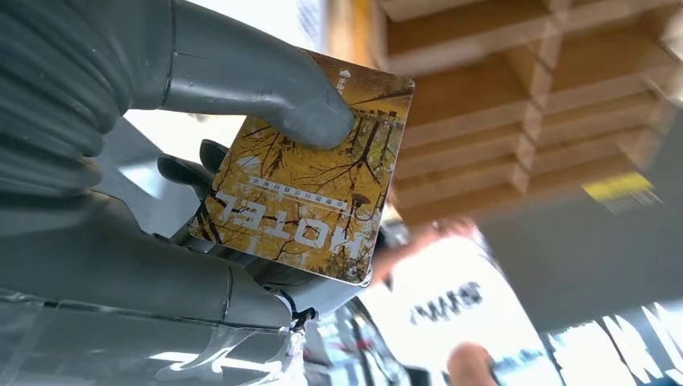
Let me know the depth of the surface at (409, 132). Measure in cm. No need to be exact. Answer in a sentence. From where the picture was taken, the surface at (409, 132) is about 24 centimeters away.
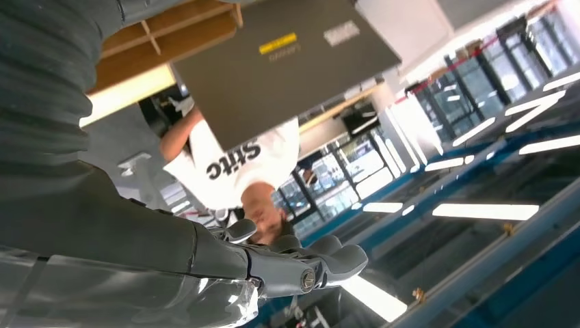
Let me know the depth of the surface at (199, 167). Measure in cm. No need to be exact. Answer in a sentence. From where the picture was taken, the surface at (199, 167) is about 119 centimeters away.
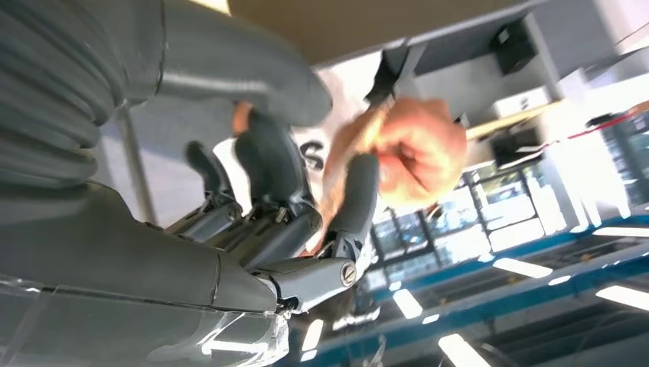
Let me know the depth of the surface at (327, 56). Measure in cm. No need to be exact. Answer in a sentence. From where the picture was taken, the surface at (327, 56) is about 28 centimeters away.
